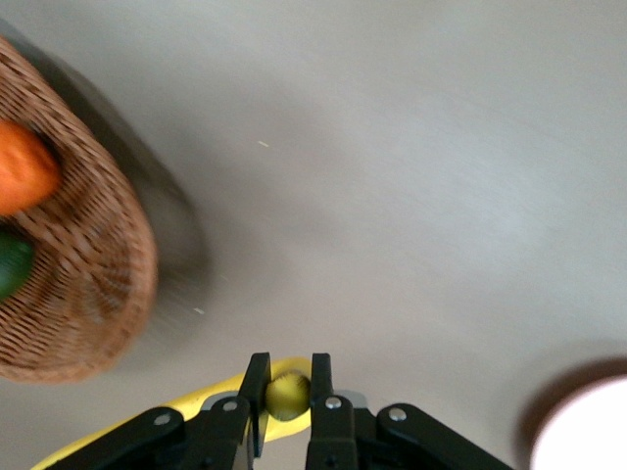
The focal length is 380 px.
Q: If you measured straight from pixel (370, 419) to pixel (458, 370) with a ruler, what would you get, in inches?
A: roughly 11.9 in
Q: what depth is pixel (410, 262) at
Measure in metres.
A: roughly 0.355 m
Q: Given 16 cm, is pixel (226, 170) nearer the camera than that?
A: no
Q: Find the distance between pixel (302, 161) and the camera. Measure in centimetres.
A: roughly 33.8 cm
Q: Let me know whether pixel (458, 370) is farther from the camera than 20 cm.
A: yes
